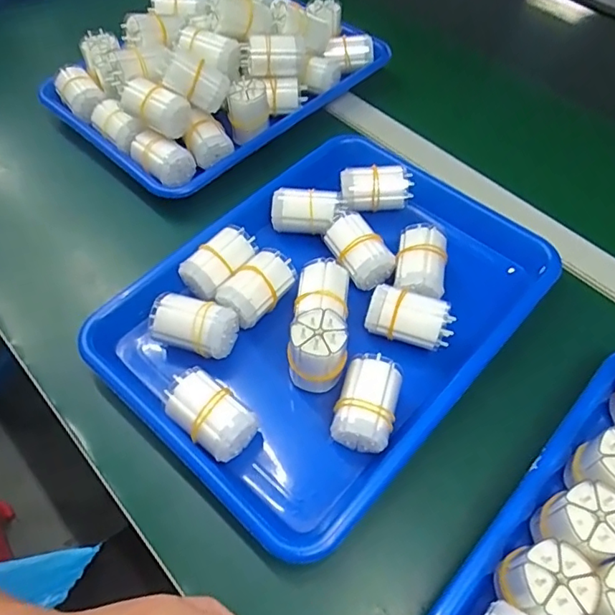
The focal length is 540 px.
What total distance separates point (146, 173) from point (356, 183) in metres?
0.199

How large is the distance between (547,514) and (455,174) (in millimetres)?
364

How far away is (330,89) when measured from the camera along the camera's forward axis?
579 mm

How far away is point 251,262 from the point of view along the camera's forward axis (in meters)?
0.434

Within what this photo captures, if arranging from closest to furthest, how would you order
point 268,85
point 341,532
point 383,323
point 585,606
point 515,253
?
point 585,606, point 341,532, point 383,323, point 515,253, point 268,85

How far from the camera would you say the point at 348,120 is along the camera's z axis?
598mm

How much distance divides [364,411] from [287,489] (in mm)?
79

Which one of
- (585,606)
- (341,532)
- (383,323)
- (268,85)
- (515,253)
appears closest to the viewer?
(585,606)

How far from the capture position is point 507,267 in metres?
0.476

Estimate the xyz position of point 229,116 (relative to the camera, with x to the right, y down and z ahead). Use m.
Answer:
(-0.078, -0.190, 0.538)

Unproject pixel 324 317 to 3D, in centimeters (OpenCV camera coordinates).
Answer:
(1.2, 0.7, 37.1)

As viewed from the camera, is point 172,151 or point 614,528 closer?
point 614,528

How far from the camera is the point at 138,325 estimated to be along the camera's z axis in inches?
17.07

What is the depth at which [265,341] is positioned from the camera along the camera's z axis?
0.437 m

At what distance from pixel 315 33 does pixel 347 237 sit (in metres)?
0.272

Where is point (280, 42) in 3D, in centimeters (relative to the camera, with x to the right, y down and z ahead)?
(-2.7, -26.7, 54.5)

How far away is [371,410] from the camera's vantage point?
358 mm

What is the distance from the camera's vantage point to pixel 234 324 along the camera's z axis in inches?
16.39

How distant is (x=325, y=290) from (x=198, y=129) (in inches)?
8.67

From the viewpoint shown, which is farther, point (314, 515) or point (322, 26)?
point (322, 26)

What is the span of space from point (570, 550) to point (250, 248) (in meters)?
0.311

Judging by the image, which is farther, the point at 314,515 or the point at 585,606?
the point at 314,515

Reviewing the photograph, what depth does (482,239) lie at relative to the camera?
0.488 meters
